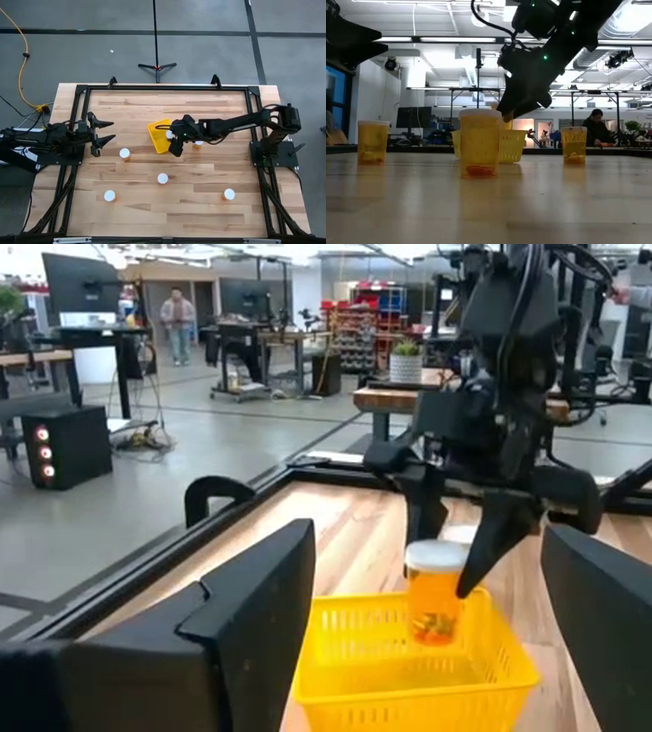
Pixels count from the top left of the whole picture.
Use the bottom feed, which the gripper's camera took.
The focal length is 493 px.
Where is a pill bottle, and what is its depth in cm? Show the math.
Location: (434, 594)
Endpoints: (422, 642), (438, 539)
Size in pixels = √((438 − 422)² + (642 − 539)²) = 104 px
True size ≈ 7.5 cm
Distance from the camera = focal length × true size ÷ size in pixels = 493 × 7.5 ÷ 104 = 35.6 cm
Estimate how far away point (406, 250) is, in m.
4.60
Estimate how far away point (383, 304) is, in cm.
469.1
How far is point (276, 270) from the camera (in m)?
4.90
